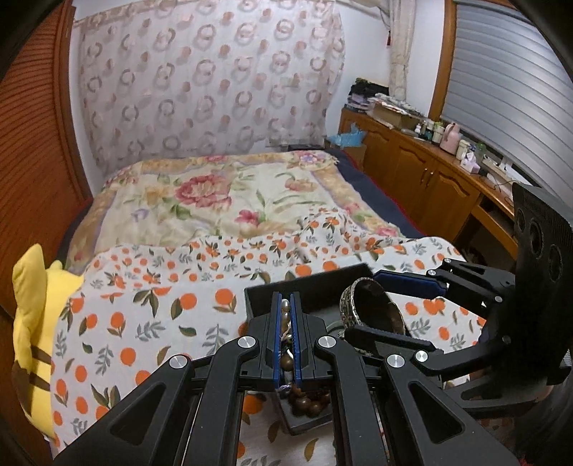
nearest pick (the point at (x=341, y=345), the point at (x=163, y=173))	The point at (x=341, y=345).
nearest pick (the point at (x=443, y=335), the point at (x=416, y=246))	The point at (x=443, y=335).
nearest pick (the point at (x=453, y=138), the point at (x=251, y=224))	The point at (x=251, y=224).
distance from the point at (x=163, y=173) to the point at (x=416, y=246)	113.1cm.
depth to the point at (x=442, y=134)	122.1cm.
